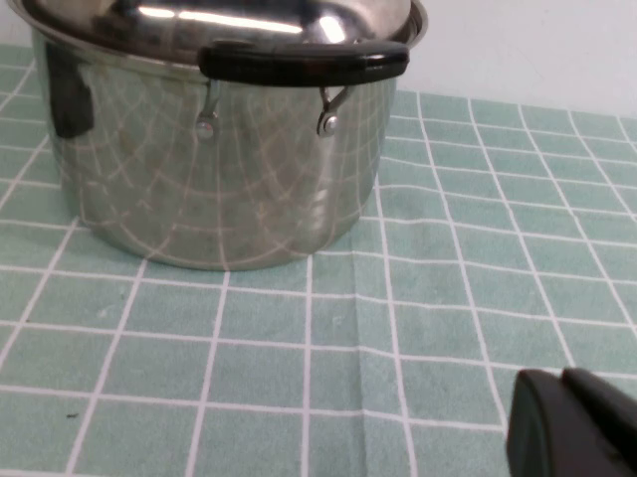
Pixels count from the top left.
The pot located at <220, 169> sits 29.8 centimetres from the camera.
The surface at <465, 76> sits 56.1 centimetres from the camera.
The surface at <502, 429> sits 28.5 centimetres from the camera.
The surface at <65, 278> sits 33.0 centimetres from the camera.
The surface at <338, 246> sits 37.9 centimetres from the camera.
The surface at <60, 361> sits 28.7 centimetres from the camera.
